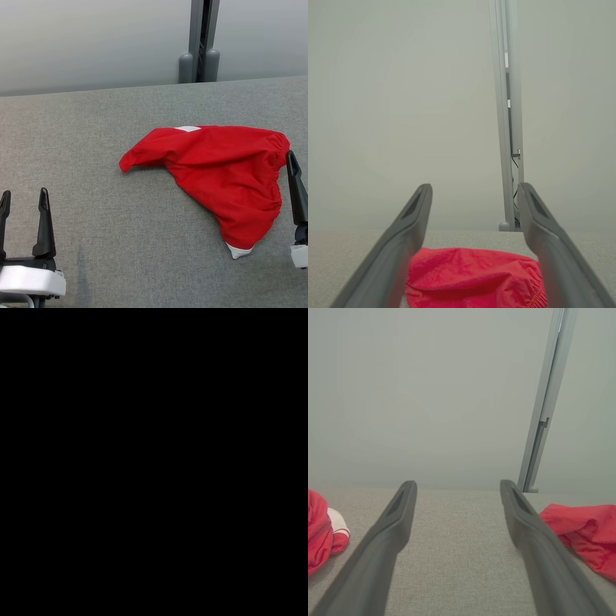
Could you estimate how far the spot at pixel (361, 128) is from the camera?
0.749 meters.
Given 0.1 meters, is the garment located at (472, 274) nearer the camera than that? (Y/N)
N.
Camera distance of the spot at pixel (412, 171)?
0.746 meters.
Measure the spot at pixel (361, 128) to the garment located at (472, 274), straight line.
0.656 meters.
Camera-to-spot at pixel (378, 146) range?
0.753 meters.
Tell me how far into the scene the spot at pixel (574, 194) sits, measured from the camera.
0.642 meters.
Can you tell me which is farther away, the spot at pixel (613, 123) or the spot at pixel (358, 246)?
The spot at pixel (613, 123).
